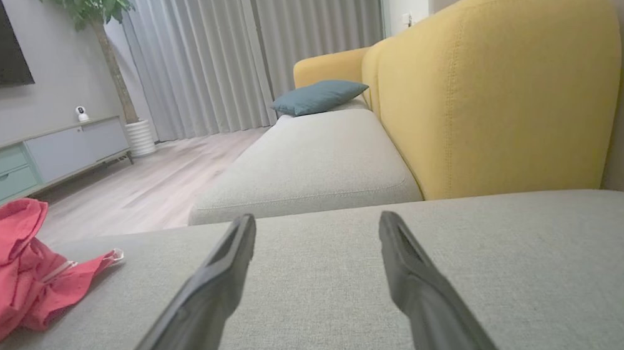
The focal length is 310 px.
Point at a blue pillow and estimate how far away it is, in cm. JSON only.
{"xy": [314, 99], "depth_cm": 172.1}
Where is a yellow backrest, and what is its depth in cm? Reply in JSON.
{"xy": [500, 72], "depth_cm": 49.9}
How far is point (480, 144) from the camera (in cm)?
54.9
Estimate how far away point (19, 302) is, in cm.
30.5
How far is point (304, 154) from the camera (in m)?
0.89
